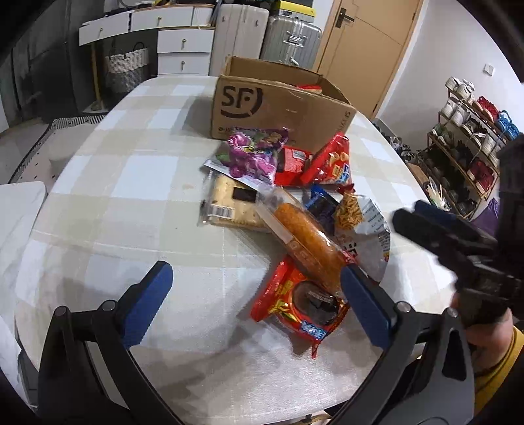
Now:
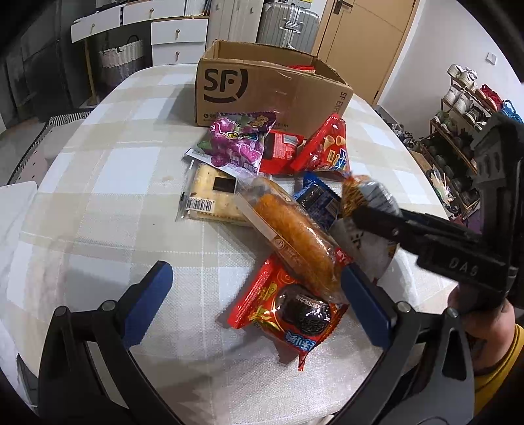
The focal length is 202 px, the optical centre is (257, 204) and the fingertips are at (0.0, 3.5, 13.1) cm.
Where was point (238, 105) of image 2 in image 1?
[251, 120]
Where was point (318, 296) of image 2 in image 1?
[328, 291]
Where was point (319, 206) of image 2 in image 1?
[326, 215]
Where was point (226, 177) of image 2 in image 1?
[243, 187]
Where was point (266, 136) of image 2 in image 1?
[279, 151]
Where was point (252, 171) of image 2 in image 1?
[268, 183]
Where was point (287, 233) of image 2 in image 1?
[302, 237]
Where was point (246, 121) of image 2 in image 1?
[260, 137]
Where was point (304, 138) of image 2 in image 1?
[310, 153]
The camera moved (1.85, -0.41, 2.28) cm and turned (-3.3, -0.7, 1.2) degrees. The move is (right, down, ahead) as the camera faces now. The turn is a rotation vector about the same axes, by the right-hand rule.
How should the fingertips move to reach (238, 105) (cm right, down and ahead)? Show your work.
Same point in image 1: (251, 120)
Lens distortion: too large to triangulate
Estimated depth ≈ 24.2 cm
Right of the camera ≈ -2.5 cm
Down from the camera ≈ -13.1 cm
Offset = (right, down, depth) - fingertips = (-2.5, -13.1, 24.2) - (0.0, 3.5, 13.1) = (-2.5, -16.6, 11.1) cm
Is that point where the fingertips would close? no
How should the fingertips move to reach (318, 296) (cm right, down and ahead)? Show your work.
Same point in image 1: (328, 291)
Lens distortion: too large to triangulate
Estimated depth ≈ 13.6 cm
Right of the camera ≈ 4.6 cm
Down from the camera ≈ 6.9 cm
Offset = (right, down, depth) - fingertips = (4.6, 6.9, 13.6) - (0.0, 3.5, 13.1) = (4.6, 3.4, 0.5) cm
Is that point where the fingertips would close? no
